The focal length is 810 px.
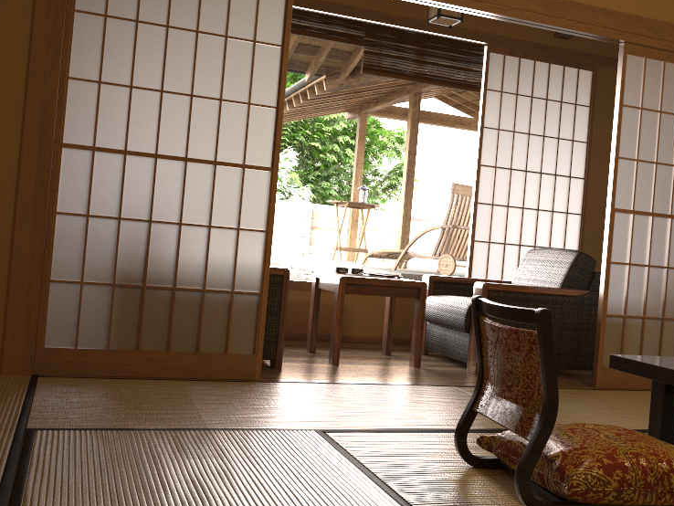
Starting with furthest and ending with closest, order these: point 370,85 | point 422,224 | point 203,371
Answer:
point 422,224, point 370,85, point 203,371

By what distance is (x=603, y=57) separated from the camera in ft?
20.7

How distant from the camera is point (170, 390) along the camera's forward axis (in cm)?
346

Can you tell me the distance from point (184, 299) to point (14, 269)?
2.94 m

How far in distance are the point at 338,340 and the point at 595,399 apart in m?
1.41

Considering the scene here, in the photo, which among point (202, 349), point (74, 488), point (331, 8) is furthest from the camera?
point (202, 349)

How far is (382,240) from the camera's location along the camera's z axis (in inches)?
485

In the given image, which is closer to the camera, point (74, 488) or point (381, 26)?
point (74, 488)

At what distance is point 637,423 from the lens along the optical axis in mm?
3510

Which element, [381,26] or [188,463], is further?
[381,26]

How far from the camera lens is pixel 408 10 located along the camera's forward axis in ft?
19.0

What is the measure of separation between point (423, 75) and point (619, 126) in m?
1.86

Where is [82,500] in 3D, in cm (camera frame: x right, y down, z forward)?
(-61, 60, 200)

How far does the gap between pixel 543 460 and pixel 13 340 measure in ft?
7.64

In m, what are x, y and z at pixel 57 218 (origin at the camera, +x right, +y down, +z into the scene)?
(-2.15, -0.27, 6.37)

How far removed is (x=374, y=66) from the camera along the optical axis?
582 centimetres

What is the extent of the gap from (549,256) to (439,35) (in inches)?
74.1

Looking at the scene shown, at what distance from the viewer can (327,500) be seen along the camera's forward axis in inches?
83.8

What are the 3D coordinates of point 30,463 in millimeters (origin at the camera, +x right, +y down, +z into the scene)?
(-836, 576, 2274)

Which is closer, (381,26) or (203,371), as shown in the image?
(203,371)

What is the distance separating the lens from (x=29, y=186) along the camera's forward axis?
3.51 meters

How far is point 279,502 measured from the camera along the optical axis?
2081 millimetres

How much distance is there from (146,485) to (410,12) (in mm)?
4461
